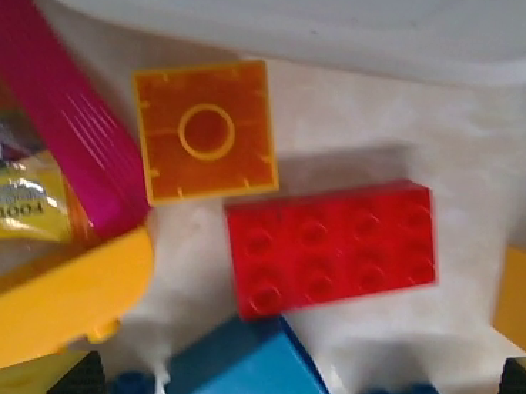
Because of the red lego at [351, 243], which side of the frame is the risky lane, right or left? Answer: right
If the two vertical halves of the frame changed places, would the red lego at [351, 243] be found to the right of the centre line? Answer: no
